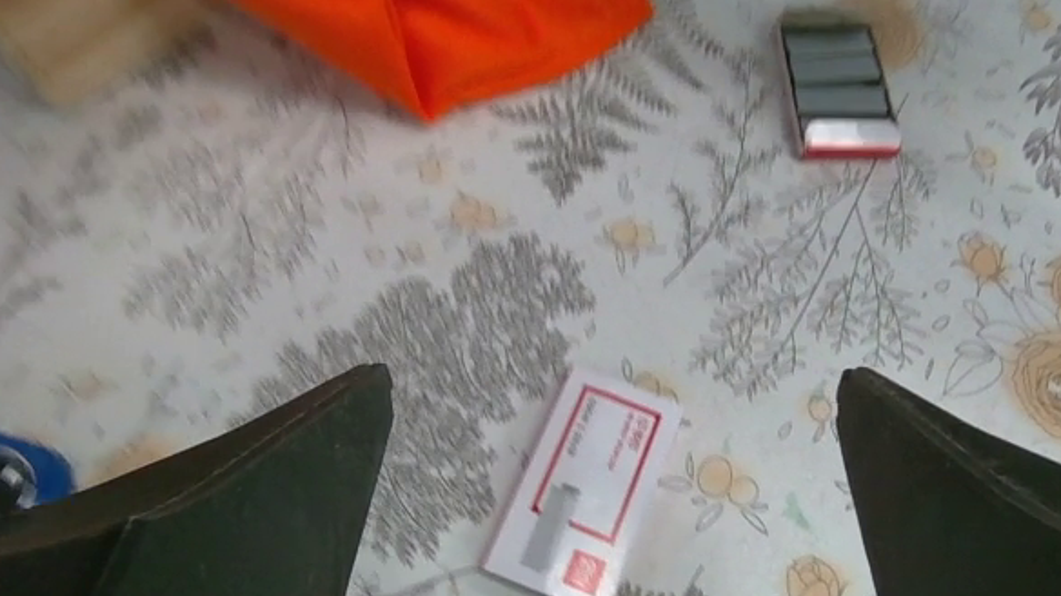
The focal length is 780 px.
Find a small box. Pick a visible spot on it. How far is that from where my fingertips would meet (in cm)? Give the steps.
Where the fingertips would meet: at (615, 379), depth ≈ 14.9 cm
Small box: at (573, 518), depth ≈ 22.9 cm
Ahead = object depth − fingertip depth = 22.9 − 14.9 = 8.0 cm
Right of the fingertips ≈ -1.4 cm
Down from the fingertips ≈ 5.1 cm
Straight-line distance = √(ahead² + right² + down²) = √(8.0² + (-1.4)² + 5.1²) = 9.6 cm
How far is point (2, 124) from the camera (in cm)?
30.4
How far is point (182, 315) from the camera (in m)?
0.269
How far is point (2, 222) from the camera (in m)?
0.284
